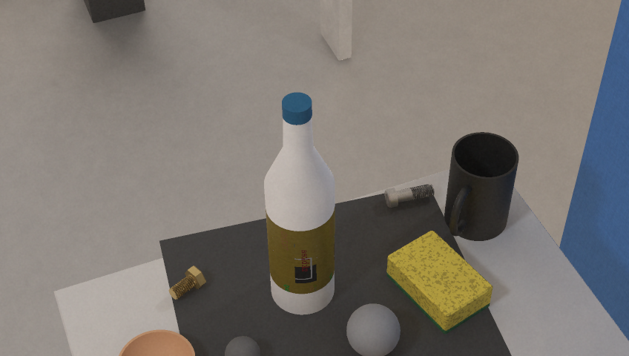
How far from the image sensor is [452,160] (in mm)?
1219

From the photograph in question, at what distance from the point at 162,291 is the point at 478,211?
0.395m

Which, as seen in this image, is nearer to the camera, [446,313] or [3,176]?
[446,313]

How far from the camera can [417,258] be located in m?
1.209

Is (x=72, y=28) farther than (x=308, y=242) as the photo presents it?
Yes

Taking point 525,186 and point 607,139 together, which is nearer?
point 607,139

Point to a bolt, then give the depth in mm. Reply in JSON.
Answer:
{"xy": [188, 282], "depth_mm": 1212}

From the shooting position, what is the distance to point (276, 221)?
109.5 cm

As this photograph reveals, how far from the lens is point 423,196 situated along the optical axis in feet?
4.308

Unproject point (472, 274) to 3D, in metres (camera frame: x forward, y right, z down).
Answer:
(1.192, 0.184, 0.112)

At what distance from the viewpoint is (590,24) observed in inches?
113.35

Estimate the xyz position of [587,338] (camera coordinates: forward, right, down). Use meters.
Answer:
(1.173, 0.314, 0.185)

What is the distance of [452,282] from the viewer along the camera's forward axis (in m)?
1.184

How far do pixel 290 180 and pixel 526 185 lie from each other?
1.493m

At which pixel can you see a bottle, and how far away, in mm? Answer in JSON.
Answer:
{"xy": [300, 216], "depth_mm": 1075}

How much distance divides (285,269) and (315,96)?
1.567m

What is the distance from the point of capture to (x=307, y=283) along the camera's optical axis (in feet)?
3.801

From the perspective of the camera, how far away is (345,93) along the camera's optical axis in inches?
105.90

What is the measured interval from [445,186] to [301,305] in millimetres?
279
